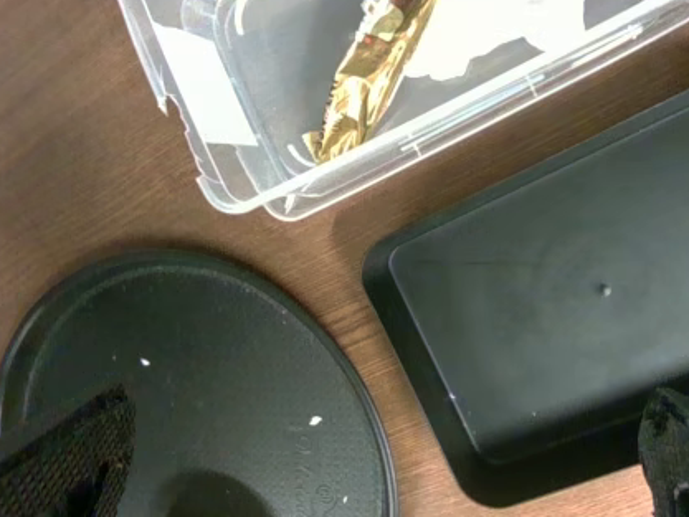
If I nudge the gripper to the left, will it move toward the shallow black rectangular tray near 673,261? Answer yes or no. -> No.
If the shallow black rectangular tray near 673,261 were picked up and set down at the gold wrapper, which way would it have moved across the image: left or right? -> Left.
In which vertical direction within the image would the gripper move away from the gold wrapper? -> Down.
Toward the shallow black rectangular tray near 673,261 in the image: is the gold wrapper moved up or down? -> Down.
